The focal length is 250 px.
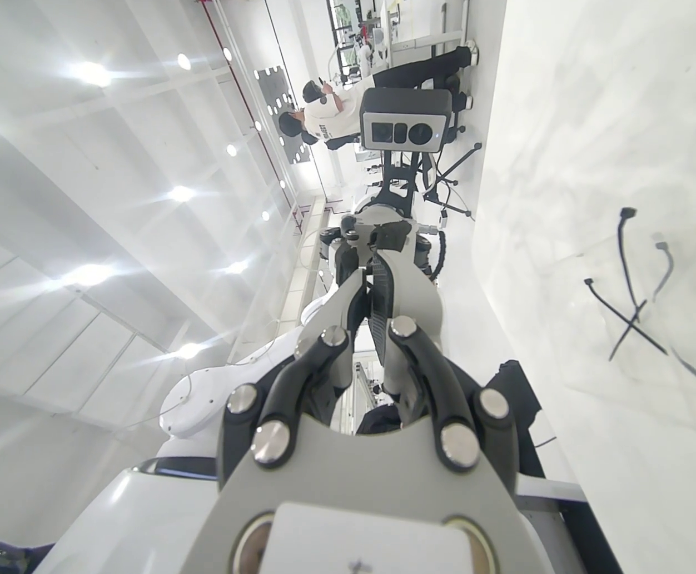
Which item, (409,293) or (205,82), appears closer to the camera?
(409,293)

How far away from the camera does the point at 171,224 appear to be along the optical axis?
377.0 cm

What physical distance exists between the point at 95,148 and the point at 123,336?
7.806 feet

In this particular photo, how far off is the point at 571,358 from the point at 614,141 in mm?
181

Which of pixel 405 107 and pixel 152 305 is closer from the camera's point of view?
pixel 405 107

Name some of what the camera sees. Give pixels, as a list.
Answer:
- crossed zip ties (632,323)

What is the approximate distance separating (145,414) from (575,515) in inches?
184.40

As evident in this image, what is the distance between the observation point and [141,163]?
352.7cm

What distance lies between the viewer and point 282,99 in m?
5.531

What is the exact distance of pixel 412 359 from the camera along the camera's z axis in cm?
7.9

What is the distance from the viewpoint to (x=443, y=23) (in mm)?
2091

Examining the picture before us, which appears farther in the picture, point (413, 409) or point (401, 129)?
point (401, 129)

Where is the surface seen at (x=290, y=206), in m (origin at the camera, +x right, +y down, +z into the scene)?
(-1.494, -2.169, 6.561)

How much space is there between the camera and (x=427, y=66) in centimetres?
173.2

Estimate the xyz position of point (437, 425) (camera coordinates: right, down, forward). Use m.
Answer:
(0.022, 0.034, 0.062)

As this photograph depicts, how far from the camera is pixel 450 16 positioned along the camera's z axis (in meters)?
1.956

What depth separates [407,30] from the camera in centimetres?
284.8

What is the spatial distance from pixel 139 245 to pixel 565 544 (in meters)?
4.395
